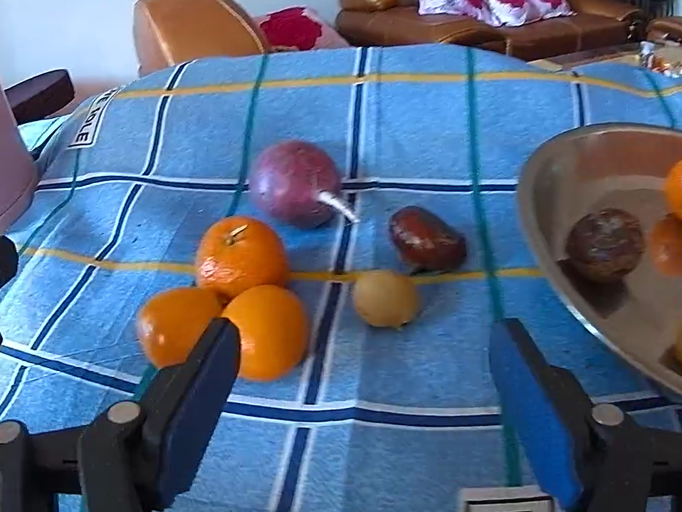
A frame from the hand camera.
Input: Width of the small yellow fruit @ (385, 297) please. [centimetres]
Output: About 3.0 centimetres.
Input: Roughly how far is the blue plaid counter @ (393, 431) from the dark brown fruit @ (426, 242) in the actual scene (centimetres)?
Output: About 8.9 centimetres.
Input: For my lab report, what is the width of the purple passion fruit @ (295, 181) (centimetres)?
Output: About 5.0 centimetres.
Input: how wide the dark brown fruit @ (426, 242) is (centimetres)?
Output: About 3.7 centimetres.
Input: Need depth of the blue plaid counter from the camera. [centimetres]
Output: About 14.7 centimetres.
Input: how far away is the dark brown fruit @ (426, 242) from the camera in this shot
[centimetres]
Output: About 20.2 centimetres.
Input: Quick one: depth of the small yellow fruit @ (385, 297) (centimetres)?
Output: About 18.7 centimetres.
